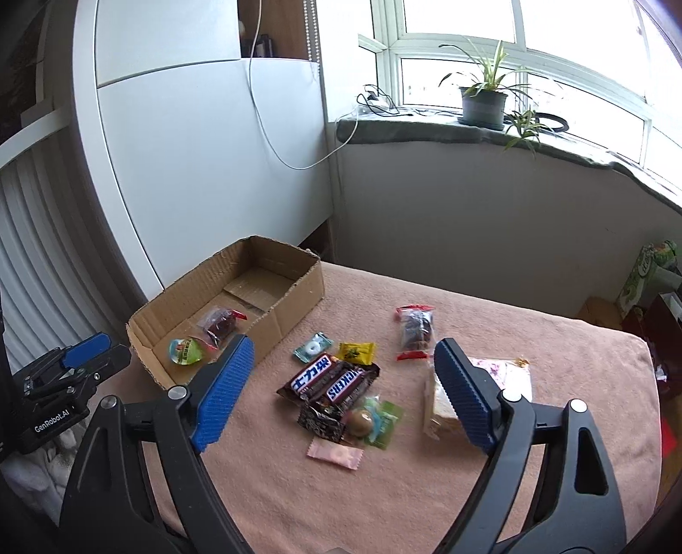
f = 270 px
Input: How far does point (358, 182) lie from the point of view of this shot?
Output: Roughly 788 mm.
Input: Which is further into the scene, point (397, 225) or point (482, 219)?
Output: It would be point (397, 225).
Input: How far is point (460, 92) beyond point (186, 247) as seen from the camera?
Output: Looks like 154 mm.
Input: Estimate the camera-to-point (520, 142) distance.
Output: I'd say 491 mm.
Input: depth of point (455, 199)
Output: The depth is 673 mm.
